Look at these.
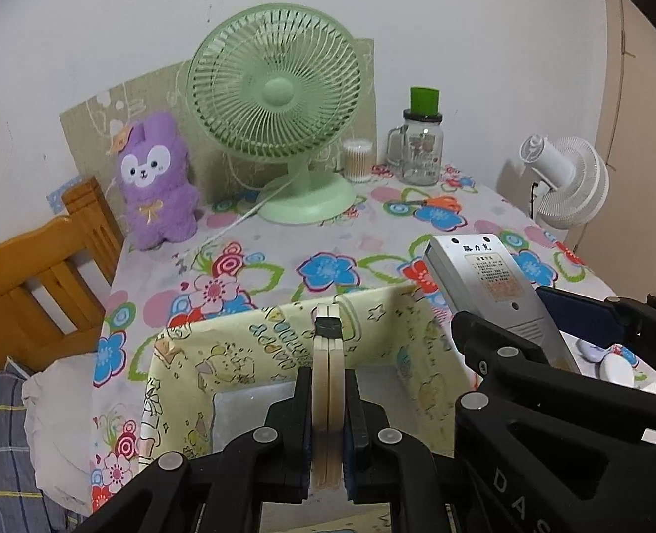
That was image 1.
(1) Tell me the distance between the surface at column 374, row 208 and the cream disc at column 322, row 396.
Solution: 435mm
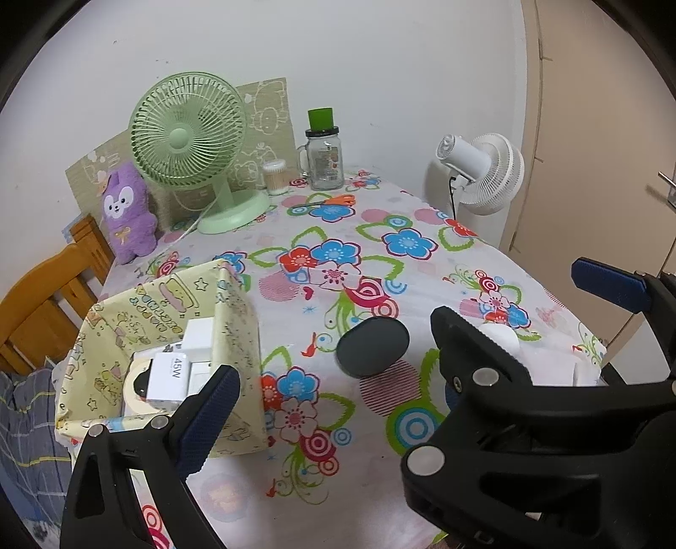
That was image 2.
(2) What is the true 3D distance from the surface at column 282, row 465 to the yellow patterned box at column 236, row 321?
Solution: 127mm
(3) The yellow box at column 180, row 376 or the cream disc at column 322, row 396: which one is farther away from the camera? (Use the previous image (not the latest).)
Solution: the yellow box
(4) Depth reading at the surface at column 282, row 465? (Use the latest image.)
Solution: 179mm
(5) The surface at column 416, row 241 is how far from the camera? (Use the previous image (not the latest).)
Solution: 412mm
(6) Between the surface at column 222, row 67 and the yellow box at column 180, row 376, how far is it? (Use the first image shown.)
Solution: 320mm
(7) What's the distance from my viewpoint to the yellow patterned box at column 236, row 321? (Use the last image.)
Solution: 201mm
